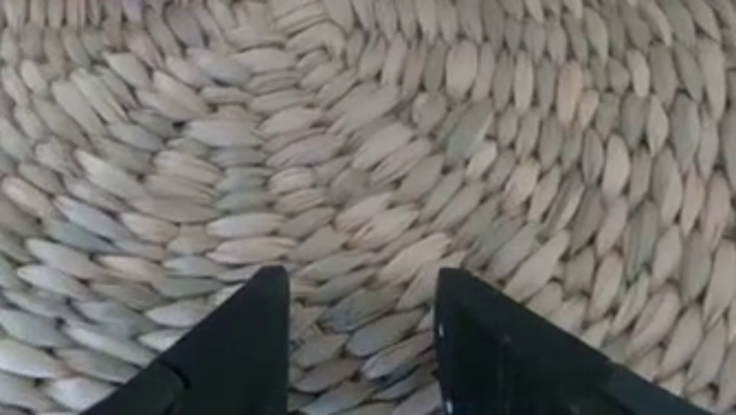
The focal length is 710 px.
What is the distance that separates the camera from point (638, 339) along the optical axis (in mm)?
116

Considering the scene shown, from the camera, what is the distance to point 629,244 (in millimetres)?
122

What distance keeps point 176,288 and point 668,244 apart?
81 mm

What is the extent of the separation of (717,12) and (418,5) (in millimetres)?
58

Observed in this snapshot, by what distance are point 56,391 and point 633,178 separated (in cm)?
10.1

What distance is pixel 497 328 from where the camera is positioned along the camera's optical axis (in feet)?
0.287

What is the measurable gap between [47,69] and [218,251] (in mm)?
49

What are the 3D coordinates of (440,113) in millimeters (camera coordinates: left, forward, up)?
(-13, 129, 17)

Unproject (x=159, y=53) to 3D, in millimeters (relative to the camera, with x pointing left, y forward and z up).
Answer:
(39, 129, 29)

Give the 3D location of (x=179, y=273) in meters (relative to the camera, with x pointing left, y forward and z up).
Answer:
(0.030, 0.112, -0.011)

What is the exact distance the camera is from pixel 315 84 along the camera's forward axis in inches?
5.11

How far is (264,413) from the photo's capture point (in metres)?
0.076

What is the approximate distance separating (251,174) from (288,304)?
0.028m

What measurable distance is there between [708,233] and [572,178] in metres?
0.024

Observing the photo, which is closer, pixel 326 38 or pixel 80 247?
pixel 80 247

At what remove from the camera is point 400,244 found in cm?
11.8

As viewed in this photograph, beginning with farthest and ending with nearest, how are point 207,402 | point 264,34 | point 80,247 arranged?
point 264,34, point 80,247, point 207,402

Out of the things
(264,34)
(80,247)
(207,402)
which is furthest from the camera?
(264,34)

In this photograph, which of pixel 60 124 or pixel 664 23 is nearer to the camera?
pixel 60 124

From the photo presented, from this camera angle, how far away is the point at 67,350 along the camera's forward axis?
0.343 ft

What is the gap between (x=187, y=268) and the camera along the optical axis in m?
0.112

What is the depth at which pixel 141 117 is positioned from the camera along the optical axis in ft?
0.405
